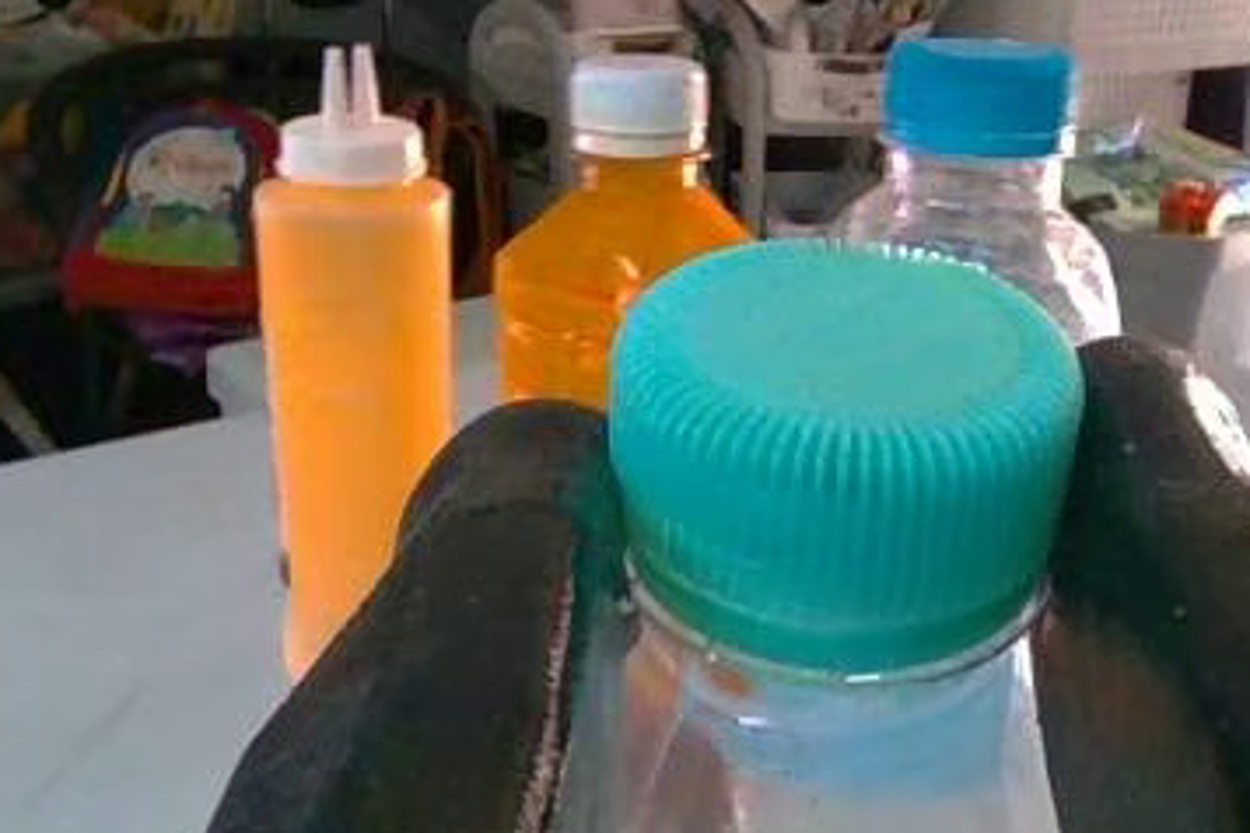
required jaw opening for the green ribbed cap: 28 millimetres.
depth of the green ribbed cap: 82 millimetres.
